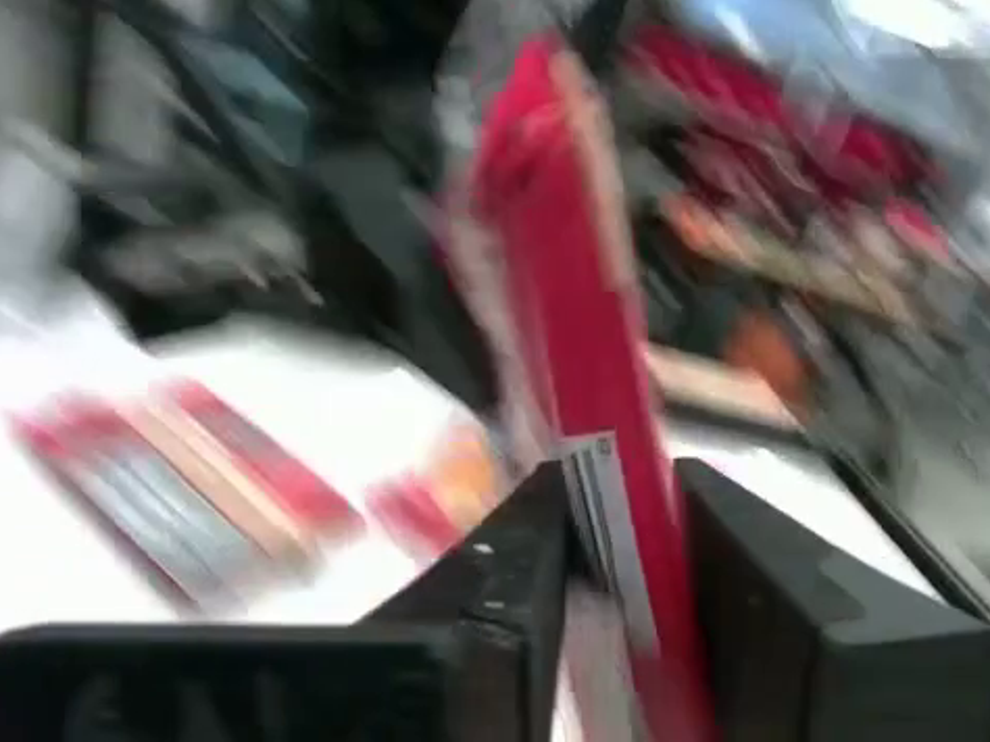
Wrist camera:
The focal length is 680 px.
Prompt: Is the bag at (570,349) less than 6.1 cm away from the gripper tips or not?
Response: Yep.

